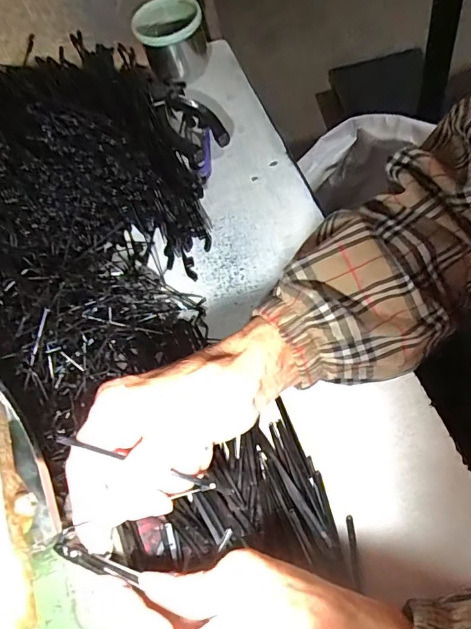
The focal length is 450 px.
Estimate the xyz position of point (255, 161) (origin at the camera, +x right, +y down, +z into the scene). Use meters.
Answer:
(0.023, -0.141, 0.452)

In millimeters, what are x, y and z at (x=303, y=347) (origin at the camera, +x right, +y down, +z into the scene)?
(42, 20, 266)

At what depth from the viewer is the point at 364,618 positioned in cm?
16.8

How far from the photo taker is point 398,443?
0.942 feet

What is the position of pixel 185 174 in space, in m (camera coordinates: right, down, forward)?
(-0.043, -0.128, 0.458)

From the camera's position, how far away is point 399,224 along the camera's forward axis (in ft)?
0.97

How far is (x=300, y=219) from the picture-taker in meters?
0.40

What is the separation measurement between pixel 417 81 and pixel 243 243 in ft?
5.06

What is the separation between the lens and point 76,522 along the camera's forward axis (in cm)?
24.6

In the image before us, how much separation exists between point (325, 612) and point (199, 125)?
0.45 m

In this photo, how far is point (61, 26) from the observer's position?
1.730 ft

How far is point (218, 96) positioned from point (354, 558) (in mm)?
455

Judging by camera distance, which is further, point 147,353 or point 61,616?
point 147,353

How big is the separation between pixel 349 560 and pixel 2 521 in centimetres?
19.2

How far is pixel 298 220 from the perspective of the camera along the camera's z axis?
40.4 cm

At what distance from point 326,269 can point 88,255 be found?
0.687 feet

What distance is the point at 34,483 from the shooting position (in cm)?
23.2

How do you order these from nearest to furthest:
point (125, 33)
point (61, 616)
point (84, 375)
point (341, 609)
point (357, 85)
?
point (341, 609), point (61, 616), point (84, 375), point (125, 33), point (357, 85)

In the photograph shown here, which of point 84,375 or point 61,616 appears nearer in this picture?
point 61,616

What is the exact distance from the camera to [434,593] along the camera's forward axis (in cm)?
23.5

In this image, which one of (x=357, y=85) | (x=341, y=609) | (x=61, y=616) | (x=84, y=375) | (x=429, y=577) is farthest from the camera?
(x=357, y=85)

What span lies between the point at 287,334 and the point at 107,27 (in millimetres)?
448

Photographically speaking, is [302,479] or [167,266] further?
[167,266]
